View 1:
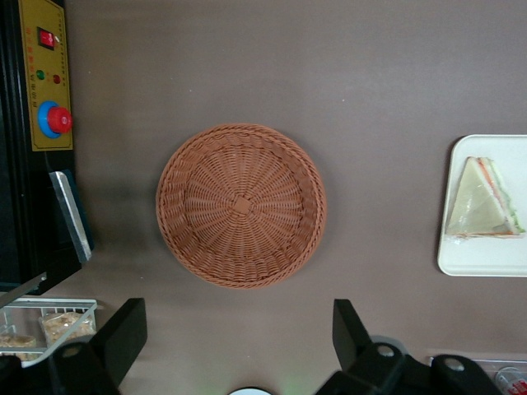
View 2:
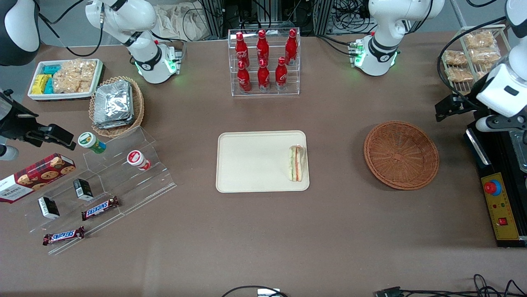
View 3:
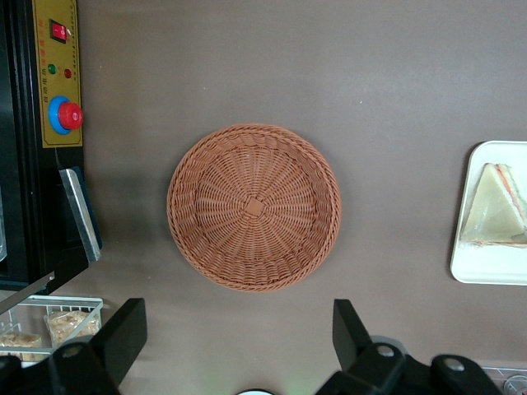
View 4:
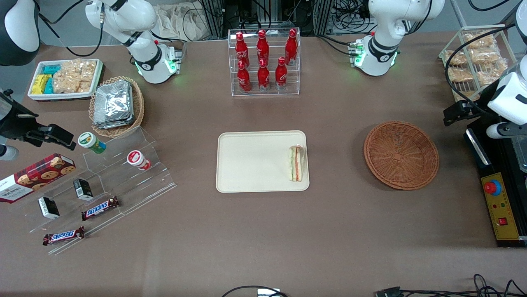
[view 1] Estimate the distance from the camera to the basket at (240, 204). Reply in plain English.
The depth of the basket at (240, 204) is 58.6 cm.
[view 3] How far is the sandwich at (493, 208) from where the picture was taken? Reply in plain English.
Along the camera's viewing axis, the sandwich at (493, 208) is 56.5 cm out.
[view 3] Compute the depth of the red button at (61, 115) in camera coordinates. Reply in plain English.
The red button at (61, 115) is at a depth of 47.6 cm.
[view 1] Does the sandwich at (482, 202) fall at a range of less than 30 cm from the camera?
No.
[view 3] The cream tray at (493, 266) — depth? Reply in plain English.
The cream tray at (493, 266) has a depth from the camera of 59.6 cm.
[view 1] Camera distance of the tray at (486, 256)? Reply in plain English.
The camera sees the tray at (486, 256) at a depth of 60.3 cm.
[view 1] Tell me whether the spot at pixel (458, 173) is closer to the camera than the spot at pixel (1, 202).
No.
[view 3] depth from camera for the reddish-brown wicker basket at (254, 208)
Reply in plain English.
The reddish-brown wicker basket at (254, 208) sits 57.5 cm from the camera.
